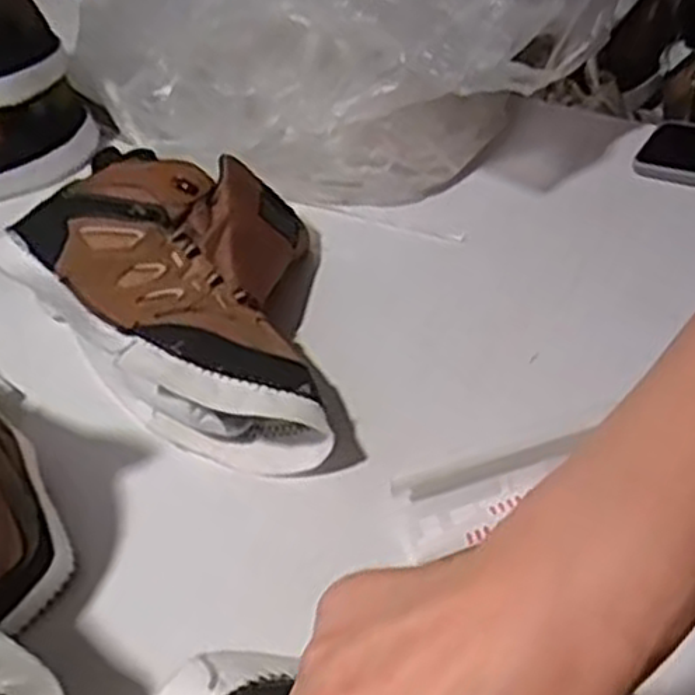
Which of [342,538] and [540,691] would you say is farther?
[342,538]

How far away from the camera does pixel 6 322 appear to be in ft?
2.262

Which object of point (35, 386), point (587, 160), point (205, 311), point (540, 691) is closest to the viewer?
point (540, 691)

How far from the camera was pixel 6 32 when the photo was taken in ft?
2.504

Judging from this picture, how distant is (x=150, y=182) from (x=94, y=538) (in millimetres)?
240

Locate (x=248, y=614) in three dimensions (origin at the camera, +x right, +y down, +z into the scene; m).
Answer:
(-0.049, 0.134, 0.490)

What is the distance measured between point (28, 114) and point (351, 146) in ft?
0.872

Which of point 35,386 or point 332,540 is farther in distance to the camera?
point 35,386

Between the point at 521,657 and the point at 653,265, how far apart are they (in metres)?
0.495

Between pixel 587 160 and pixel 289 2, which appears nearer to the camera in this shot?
pixel 289 2

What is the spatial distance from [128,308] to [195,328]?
2.08 inches

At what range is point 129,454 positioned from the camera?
578 mm

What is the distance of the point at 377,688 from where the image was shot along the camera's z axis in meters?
0.243

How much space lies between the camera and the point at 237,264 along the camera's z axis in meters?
0.608

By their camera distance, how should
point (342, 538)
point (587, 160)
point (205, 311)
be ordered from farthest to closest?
point (587, 160), point (205, 311), point (342, 538)

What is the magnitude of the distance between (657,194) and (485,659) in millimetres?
557

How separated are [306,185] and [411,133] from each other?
0.093 meters

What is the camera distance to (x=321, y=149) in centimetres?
71.1

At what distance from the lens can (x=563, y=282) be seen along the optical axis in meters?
0.665

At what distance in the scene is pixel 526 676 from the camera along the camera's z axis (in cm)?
23.2

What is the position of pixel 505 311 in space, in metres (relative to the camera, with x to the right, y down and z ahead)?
(0.108, -0.024, 0.637)

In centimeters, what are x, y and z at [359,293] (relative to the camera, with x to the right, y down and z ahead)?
(0.9, -3.8, 67.1)

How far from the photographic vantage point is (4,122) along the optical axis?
776 millimetres
